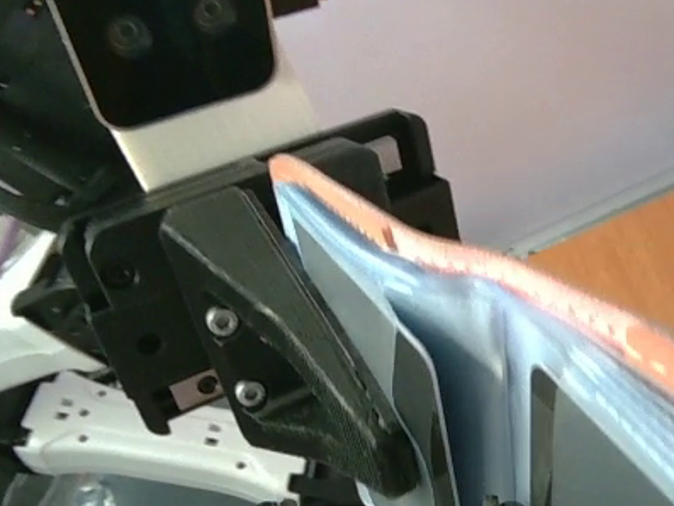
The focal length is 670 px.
How far back from the lens is pixel (x=357, y=116)? Give it in centimeters. Number only.

63.5

How far back from the lens is pixel (x=33, y=140)? Give it in centimeters. Number only.

21.4

How far back from the lens is pixel (x=618, y=381)? Give it in centimeters. Number only.

6.7

How far back from the lens is pixel (x=14, y=11)? Give it in centimeters. Number only.

20.5

How far back from the lens is pixel (x=78, y=479)? Give it in centimeters. Number only.

83.2

How far back from the lens is pixel (x=70, y=2)? Give it in centimeters. Number only.

13.3

Report the point-to-point distance between pixel (x=112, y=204) and pixel (x=618, y=381). Give it in centimeters. Number only.

13.5

i need the depth for pixel (x=112, y=204)
Give it in centimeters. Number only.

16.9

